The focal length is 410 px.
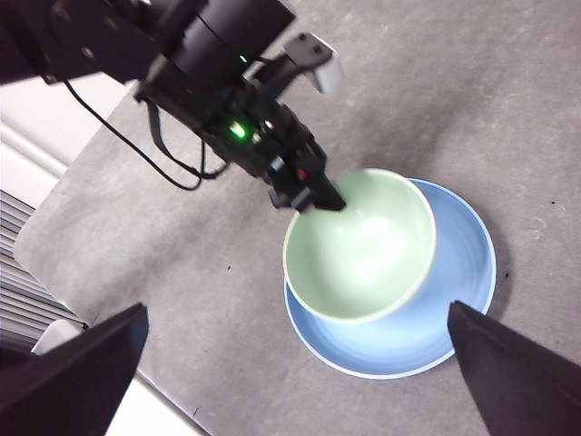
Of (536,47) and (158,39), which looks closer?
(158,39)

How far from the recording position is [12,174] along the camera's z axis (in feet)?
4.281

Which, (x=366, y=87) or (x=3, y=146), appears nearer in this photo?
(x=366, y=87)

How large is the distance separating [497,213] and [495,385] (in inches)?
12.68

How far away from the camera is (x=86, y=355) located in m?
0.092

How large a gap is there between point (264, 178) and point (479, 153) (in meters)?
0.232

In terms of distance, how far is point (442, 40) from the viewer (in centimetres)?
52.2

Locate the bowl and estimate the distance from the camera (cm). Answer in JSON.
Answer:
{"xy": [359, 245], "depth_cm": 39.4}

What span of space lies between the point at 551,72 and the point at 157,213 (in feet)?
1.715

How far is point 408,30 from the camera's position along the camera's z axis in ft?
1.833

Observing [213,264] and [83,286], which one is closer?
[213,264]

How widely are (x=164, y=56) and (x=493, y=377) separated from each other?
0.260 meters

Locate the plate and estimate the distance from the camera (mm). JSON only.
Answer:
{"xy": [463, 272], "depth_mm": 368}

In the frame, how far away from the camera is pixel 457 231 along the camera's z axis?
0.382m

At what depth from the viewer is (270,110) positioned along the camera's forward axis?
0.303 metres

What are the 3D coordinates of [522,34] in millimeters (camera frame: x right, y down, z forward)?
(258, -210, 472)

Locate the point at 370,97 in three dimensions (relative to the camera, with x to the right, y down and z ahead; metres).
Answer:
(0.094, -0.154, 0.529)

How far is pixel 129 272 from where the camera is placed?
56.6 cm

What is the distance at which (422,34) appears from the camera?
54.2cm
